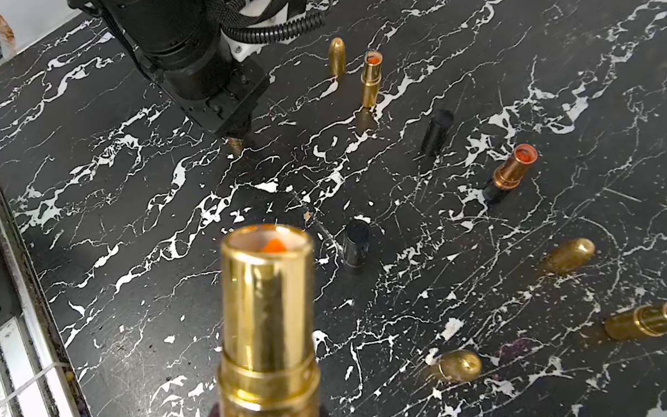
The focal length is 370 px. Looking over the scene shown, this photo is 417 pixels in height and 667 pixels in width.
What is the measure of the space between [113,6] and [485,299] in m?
0.333

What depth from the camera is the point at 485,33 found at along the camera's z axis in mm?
448

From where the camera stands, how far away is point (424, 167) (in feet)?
1.267

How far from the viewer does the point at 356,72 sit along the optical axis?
1.417 ft

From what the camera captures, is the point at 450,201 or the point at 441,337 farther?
the point at 450,201

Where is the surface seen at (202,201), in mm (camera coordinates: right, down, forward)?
(-138, -7, 374)

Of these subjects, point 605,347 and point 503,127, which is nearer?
point 605,347

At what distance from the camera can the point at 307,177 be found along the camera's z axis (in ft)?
1.257

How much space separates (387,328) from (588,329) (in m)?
0.153

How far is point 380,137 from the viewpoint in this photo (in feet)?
1.311

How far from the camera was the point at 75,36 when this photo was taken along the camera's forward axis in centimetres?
46.8

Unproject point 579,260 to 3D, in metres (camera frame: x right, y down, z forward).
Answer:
(0.184, 0.037, 0.323)

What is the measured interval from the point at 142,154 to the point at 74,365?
0.211m

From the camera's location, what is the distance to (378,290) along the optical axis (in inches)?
13.41

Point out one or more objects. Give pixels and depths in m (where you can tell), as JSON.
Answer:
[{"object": "gold lipstick", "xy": [268, 309]}, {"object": "black marble counter", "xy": [506, 43], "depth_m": 0.442}]

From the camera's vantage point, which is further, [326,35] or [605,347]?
[326,35]

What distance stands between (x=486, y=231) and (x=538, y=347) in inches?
3.68

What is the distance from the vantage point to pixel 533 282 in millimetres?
344
